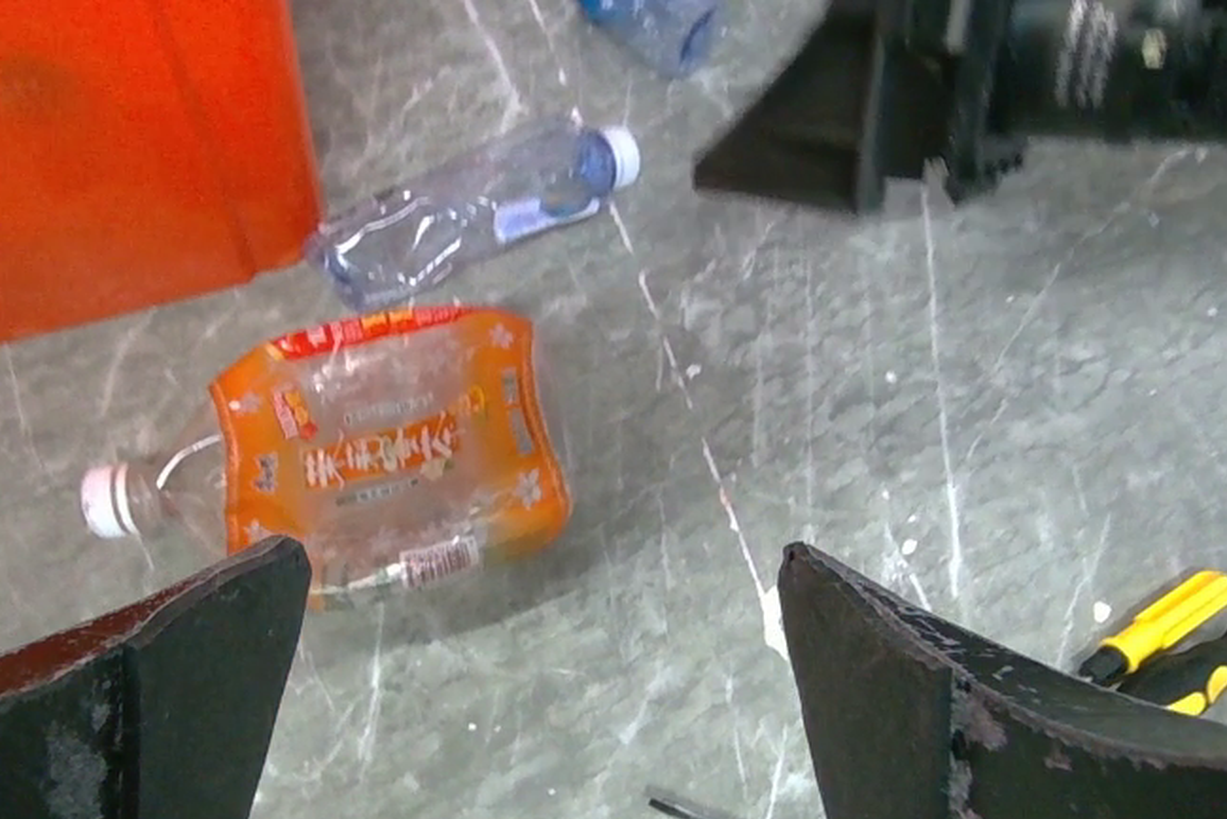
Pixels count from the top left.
For someone looking through this camera's viewfinder, is the white cap at column 106, row 502 on their left or right?
left
From the camera's view, to catch the white cap at column 106, row 502 before it topples sideways into the blue-labelled bottle at column 534, row 180, put the support on its right or left side?
right
If the items were numbered upward starting from the bottom of the picture, which of the blue-labelled bottle at column 534, row 180 or the white cap at column 106, row 502 gets the smaller number?
the white cap
